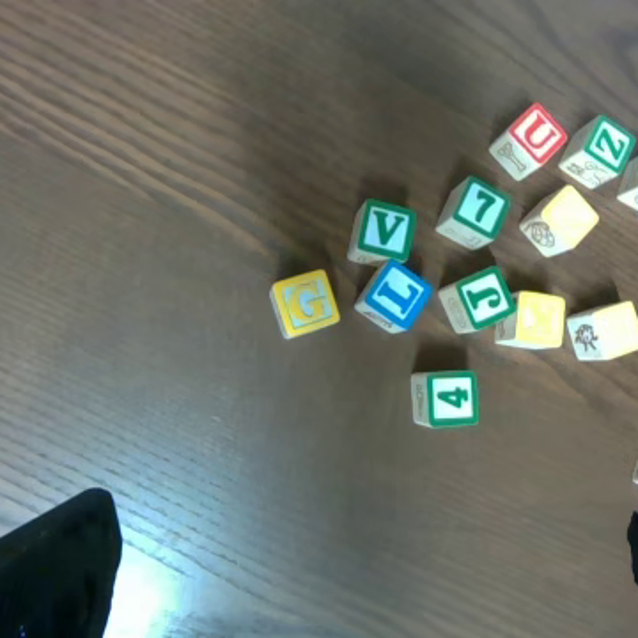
I'm wondering whether the yellow cube at column 305, row 309 is less wide than 2 cm. Reply YES or NO.
NO
How wide must the gripper open to fit around the block at column 534, row 139?
4.1 cm
Is the blue-lettered cube at column 392, row 302 small enough across to fit a 8 cm opening? Reply YES or NO.
YES
